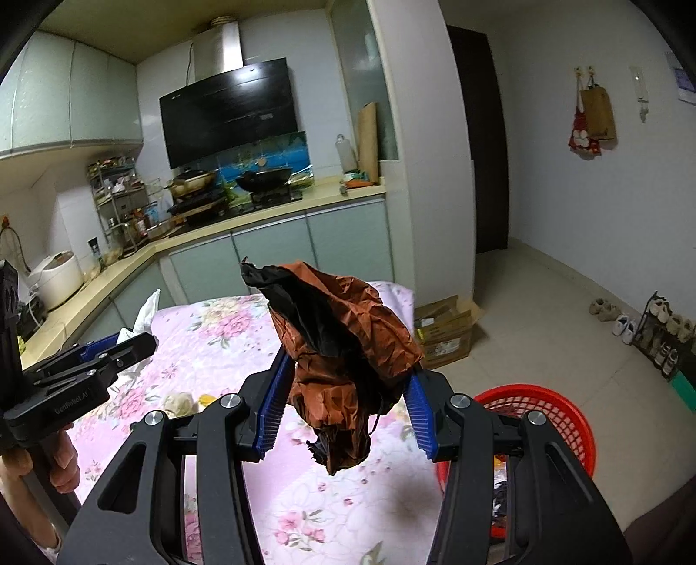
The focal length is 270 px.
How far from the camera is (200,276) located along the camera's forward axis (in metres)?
1.205

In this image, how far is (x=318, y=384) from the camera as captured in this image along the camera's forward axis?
0.296 feet

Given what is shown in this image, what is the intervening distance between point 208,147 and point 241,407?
170.3 centimetres

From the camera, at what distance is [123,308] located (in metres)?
0.779

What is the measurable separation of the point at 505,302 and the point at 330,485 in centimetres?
164.0

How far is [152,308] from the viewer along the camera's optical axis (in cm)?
16.4

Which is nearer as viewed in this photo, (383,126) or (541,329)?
(383,126)

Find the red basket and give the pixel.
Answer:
(561, 417)

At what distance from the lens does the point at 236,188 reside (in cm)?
155.6

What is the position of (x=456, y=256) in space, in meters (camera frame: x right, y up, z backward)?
(0.493, 0.128, -1.114)

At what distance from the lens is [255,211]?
116.4 centimetres

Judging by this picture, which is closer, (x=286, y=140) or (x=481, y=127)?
(x=286, y=140)

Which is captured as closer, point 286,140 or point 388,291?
point 388,291

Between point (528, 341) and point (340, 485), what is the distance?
135.0 centimetres

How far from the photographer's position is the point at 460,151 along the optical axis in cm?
90.5

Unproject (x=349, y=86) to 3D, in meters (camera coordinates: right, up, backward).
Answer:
(0.020, 1.210, -1.299)

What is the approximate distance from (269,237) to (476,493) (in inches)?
49.07

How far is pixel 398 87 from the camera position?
0.765 m
